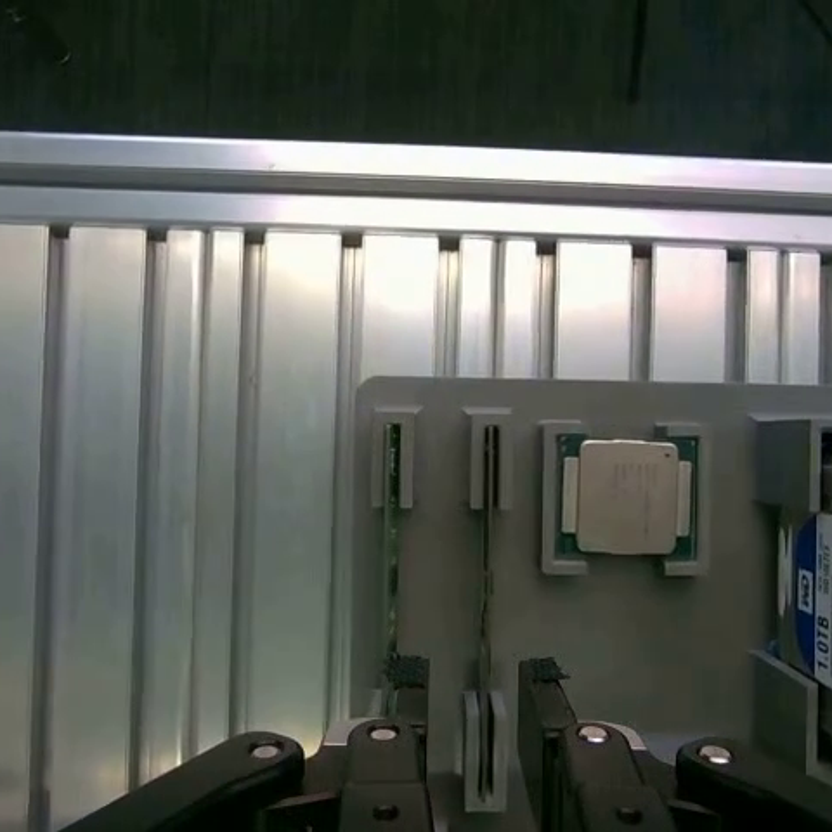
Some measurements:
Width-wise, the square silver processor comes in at 3.8 centimetres.
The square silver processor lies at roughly 25.8 centimetres from the camera.
